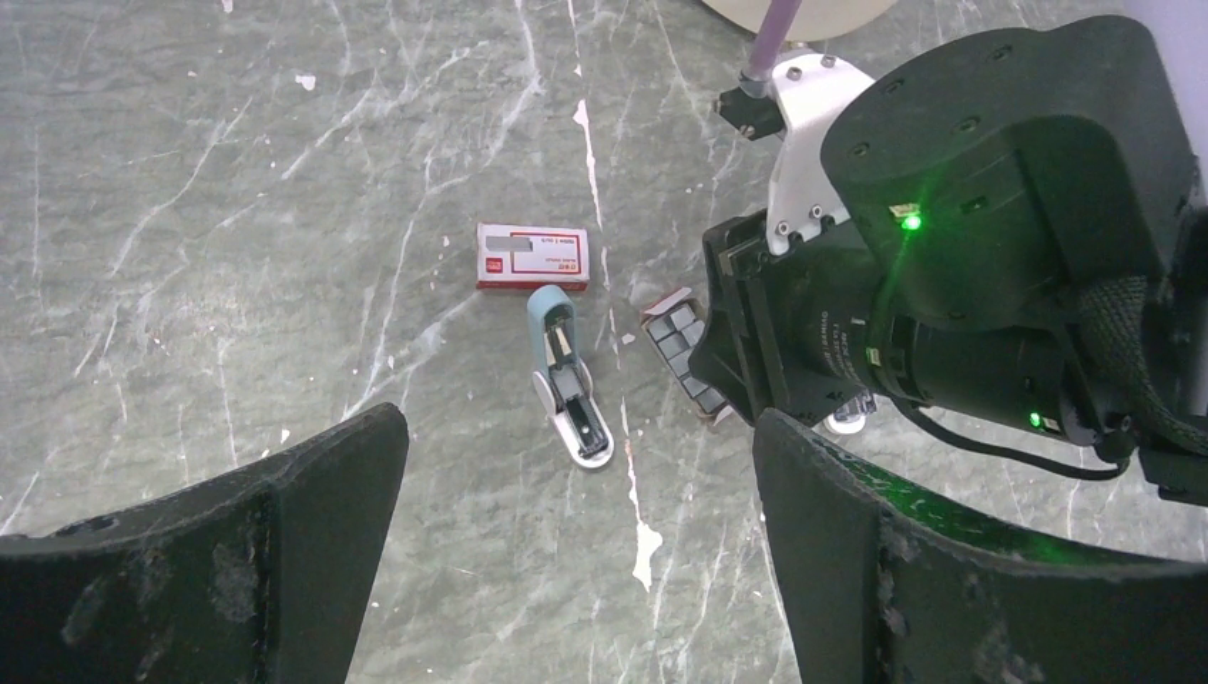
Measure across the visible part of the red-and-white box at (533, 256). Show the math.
Real span ≈ 6.9 cm
Edge pixels: (477, 254), (589, 258)
Span in pixels = √((589 - 477)² + (258 - 254)²) = 112 px
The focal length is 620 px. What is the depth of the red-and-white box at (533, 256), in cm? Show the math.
Distance = focal length · real span / span in pixels = 620 · 6.9 / 112 = 38.2 cm
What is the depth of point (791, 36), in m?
0.45
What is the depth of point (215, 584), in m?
0.08
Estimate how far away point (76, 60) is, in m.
0.35
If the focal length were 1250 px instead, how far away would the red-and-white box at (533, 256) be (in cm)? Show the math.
Distance = focal length · real span / span in pixels = 1250 · 6.9 / 112 = 77.0 cm
